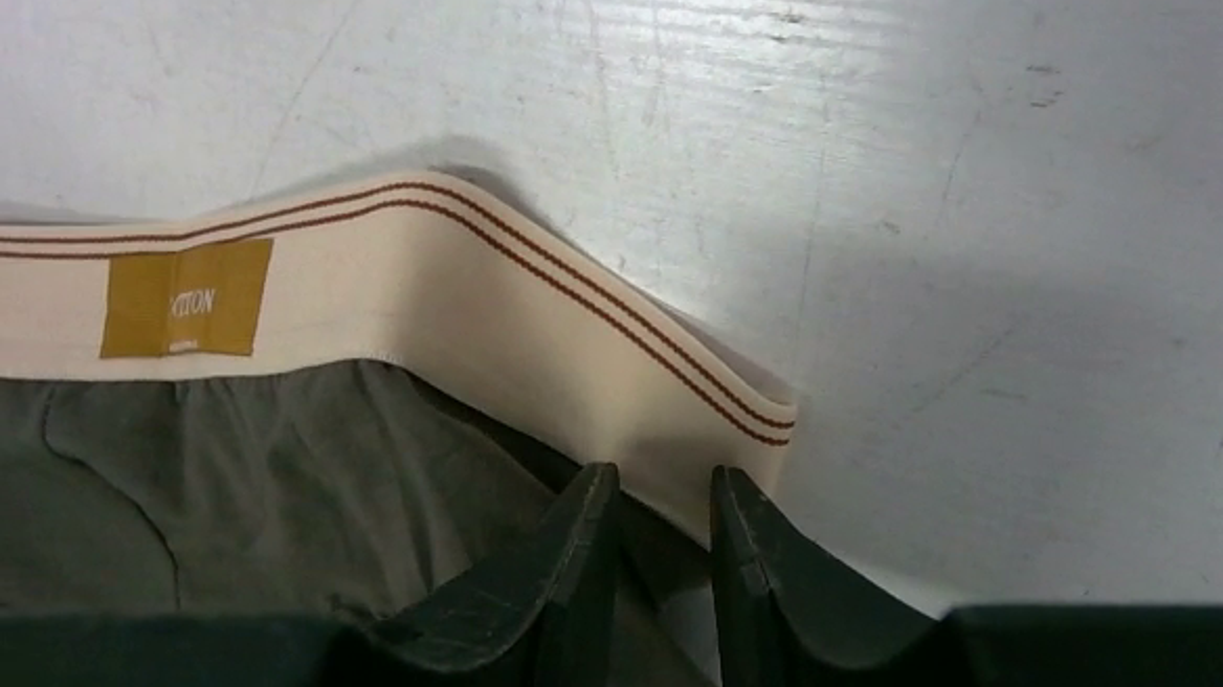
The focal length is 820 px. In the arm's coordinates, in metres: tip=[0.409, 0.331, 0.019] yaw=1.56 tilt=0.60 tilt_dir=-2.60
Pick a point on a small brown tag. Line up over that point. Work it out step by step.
Small brown tag: at (193, 300)
Where the gripper would land: (649, 478)
Gap right in the image ≈ -0.099 m
Gap up in the image ≈ 0.026 m
Image right, in the arm's axes = (cos(yaw), sin(yaw)) = (cos(1.56), sin(1.56)) = (0.011, 1.000)
Image up, in the arm's axes = (-sin(yaw), cos(yaw)) = (-1.000, 0.011)
Move = gap right × image right + gap up × image up = -0.099 × (0.011, 1.000) + 0.026 × (-1.000, 0.011) = (-0.027, -0.099) m
New position = tip + move = (0.409, 0.331) + (-0.027, -0.099) = (0.382, 0.232) m
Length of the move = √((-0.027)² + (-0.099)²) = 0.103 m
Lined up already (within 0.02 m)? 0.103 ≥ 0.02, so no
